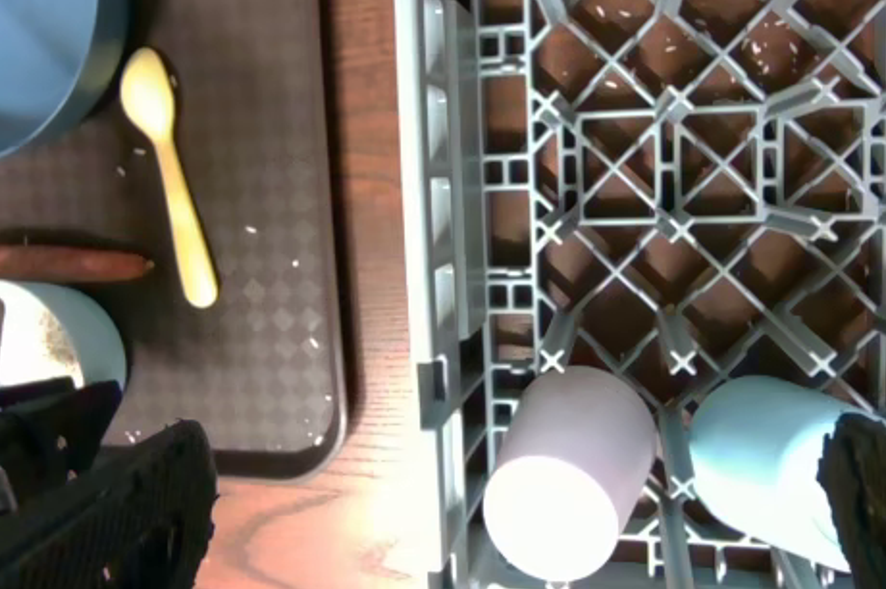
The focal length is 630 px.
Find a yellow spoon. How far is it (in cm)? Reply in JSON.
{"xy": [147, 93], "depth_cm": 37.1}
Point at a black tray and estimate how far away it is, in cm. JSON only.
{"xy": [235, 362], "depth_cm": 39.0}
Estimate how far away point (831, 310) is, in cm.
31.9
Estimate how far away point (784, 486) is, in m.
0.228
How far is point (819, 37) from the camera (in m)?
0.300
